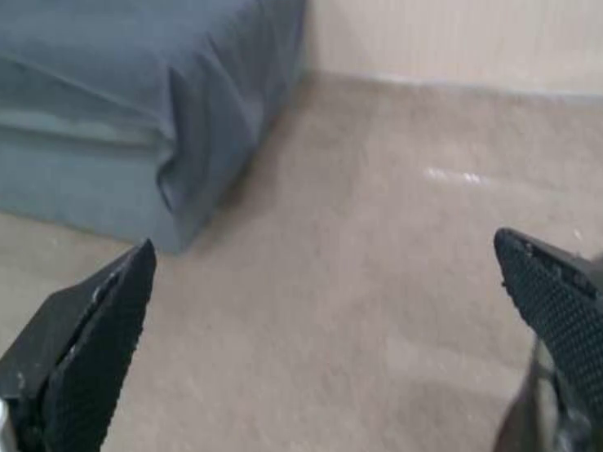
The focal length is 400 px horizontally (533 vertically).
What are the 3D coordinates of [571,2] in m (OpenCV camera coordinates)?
(0.712, -0.443, 1.063)

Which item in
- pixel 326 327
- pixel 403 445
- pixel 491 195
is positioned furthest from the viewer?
pixel 491 195

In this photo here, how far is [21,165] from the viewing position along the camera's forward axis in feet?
2.428

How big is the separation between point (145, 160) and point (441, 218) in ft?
1.797

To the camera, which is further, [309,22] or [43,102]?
[309,22]

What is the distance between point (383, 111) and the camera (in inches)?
44.49

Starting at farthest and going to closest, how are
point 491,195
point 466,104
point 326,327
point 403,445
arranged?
point 466,104
point 491,195
point 326,327
point 403,445

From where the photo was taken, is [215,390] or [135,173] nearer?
[215,390]

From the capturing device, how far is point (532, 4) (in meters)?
1.089

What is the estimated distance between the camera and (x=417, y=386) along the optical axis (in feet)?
1.738

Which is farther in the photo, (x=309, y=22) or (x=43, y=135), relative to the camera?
(x=309, y=22)

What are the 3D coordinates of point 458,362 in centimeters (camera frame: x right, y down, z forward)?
(22.1, 14.4, 56.2)

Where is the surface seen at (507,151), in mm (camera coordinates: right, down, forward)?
(498, -135, 973)

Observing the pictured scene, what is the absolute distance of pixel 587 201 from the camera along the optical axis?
0.818 metres

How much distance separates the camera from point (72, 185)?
28.40 inches

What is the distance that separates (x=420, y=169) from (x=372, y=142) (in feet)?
0.478

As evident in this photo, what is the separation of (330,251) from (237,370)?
0.252m

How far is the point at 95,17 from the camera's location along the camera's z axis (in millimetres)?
656

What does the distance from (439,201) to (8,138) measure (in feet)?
2.751

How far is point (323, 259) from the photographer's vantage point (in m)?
0.703

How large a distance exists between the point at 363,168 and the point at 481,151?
30.1 centimetres

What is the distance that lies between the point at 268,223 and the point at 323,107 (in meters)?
0.467

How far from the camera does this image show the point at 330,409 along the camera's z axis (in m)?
0.504
